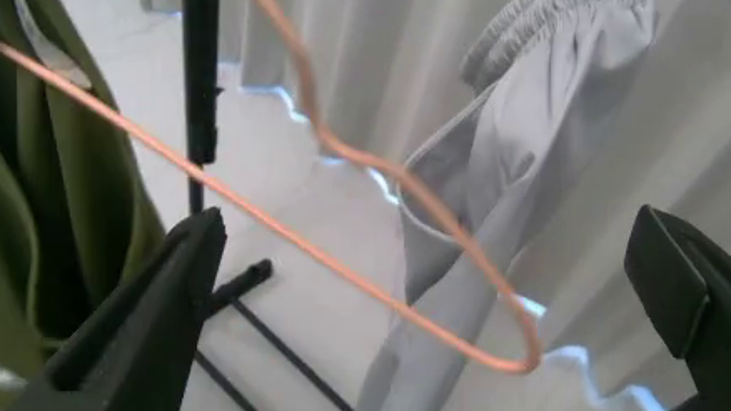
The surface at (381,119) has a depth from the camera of 1.54 m.
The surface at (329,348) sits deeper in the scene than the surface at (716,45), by 0.33 m.
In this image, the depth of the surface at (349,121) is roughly 1.56 m.
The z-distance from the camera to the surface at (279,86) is 1.81 m.
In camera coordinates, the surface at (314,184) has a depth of 1.57 m.
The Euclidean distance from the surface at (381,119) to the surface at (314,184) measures 0.27 m.
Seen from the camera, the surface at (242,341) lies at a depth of 1.18 m.
